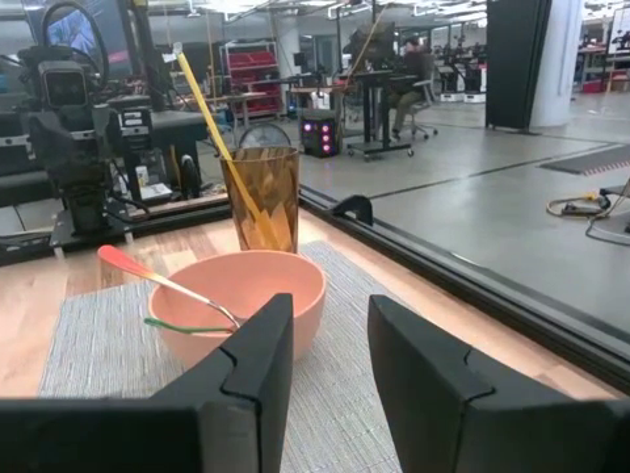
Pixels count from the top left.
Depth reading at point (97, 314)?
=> 46.0 cm
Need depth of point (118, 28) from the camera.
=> 86.6 cm
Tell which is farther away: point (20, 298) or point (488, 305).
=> point (20, 298)
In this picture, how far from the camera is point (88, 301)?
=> 49.0 cm
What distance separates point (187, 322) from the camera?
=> 35.5 cm
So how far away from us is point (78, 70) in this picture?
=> 50.3 cm
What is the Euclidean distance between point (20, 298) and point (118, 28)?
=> 63.2 cm
